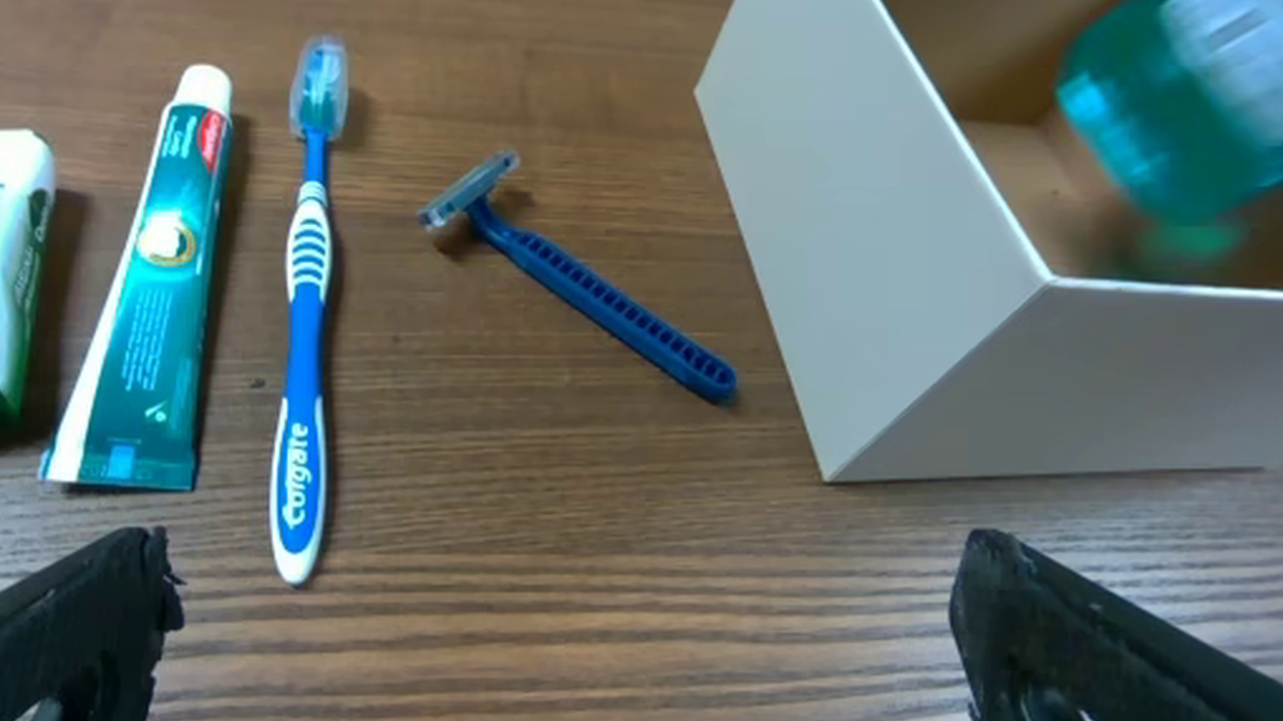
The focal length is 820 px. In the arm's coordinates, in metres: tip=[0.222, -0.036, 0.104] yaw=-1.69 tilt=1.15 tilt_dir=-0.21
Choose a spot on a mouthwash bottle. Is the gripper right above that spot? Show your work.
Mouthwash bottle: pixel (1216, 74)
Where the gripper would land: below the image
Offset right in the image ≈ 0.215 m
Offset up in the image ≈ 0.181 m
Image right, in the arm's axes = (cos(yaw), sin(yaw)) = (cos(-1.69), sin(-1.69)) = (-0.119, -0.993)
Image up, in the arm's axes = (-sin(yaw), cos(yaw)) = (0.993, -0.119)
Move = offset right × image right + offset up × image up = 0.215 × (-0.119, -0.993) + 0.181 × (0.993, -0.119) = (0.154, -0.235) m
New position = tip + move = (0.222, -0.036) + (0.154, -0.235) = (0.376, -0.271) m
Length of the move = √(0.154² + (-0.235)²) = 0.281 m
Lined up (within 0.02 m)? 0.281 ≥ 0.02, so no
